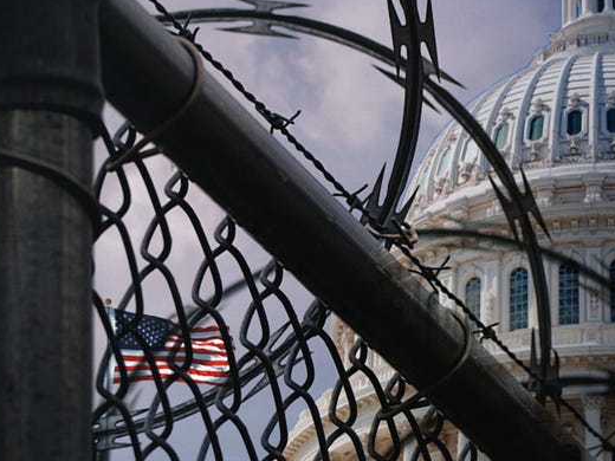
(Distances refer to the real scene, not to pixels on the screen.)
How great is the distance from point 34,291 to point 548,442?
52.9 inches

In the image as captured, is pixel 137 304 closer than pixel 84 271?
No

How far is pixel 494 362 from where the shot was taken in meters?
3.43

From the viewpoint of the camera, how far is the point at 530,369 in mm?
3472

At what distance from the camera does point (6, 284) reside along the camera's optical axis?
2297 millimetres

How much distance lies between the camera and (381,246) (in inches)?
126

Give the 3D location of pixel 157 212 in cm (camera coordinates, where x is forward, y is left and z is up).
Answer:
(318, 21, 3)

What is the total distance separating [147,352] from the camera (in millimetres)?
2793

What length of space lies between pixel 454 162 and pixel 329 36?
76380 mm

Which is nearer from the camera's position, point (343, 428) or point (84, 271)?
point (84, 271)

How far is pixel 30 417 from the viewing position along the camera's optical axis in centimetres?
226

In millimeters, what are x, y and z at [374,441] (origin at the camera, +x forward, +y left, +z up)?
(3645, -109, -344)

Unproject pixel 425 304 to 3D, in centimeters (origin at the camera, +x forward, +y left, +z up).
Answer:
(325, -17, -11)

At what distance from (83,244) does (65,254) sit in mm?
46

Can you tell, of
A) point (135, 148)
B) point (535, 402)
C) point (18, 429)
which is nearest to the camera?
point (18, 429)

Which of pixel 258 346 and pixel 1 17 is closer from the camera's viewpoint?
pixel 1 17

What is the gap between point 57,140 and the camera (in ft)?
7.94

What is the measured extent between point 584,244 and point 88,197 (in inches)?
2878

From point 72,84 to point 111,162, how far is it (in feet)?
1.48

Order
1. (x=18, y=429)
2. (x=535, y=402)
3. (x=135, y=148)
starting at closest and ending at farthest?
(x=18, y=429), (x=135, y=148), (x=535, y=402)

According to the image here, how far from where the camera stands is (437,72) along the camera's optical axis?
11.2 feet

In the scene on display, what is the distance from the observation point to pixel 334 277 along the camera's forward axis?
3.12m

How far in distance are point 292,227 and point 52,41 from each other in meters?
0.67
